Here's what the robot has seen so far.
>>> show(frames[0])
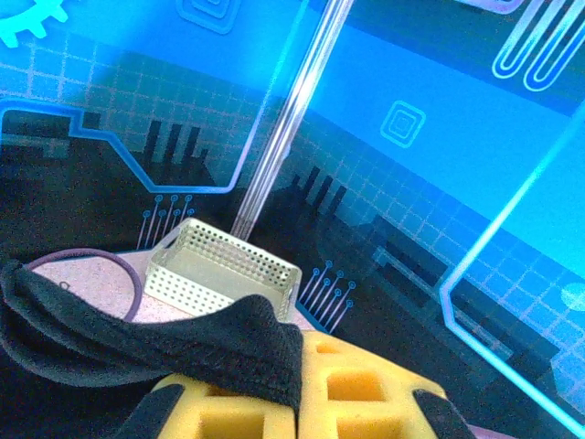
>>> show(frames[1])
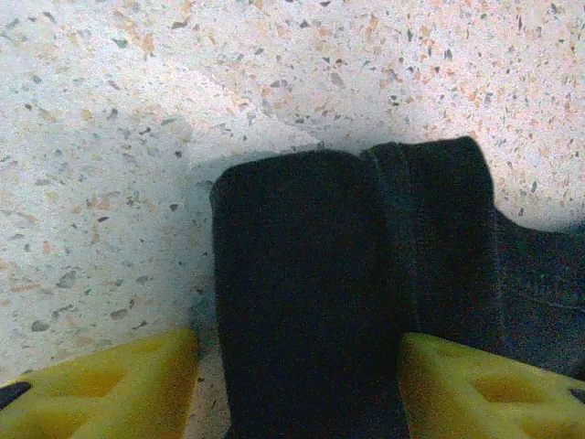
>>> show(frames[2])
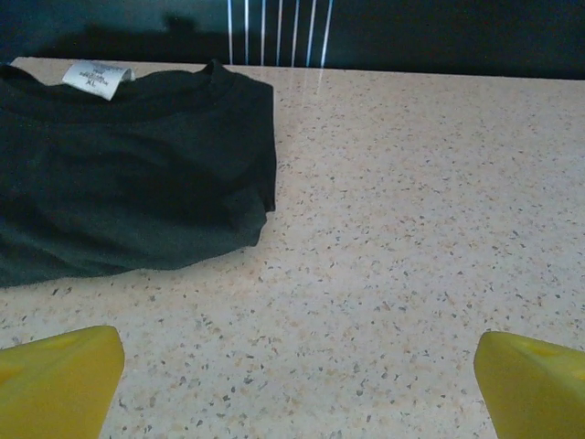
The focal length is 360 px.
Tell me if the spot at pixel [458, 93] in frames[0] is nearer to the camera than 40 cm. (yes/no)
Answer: No
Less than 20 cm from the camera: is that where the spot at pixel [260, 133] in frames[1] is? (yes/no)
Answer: Yes
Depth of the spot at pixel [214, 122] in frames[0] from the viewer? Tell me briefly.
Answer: Somewhere near 74.2 cm.
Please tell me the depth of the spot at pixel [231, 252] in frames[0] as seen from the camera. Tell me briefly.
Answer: Looks like 84.6 cm.
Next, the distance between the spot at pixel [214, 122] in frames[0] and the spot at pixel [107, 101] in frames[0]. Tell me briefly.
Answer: Close to 21.6 cm.
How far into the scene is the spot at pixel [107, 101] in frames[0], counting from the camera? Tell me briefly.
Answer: Maybe 57.9 cm.
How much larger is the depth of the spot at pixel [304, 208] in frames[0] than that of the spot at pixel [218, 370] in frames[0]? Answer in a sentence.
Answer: The spot at pixel [304, 208] in frames[0] is farther by 79.4 cm.
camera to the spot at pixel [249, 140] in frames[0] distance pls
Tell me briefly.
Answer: Around 83.6 cm.
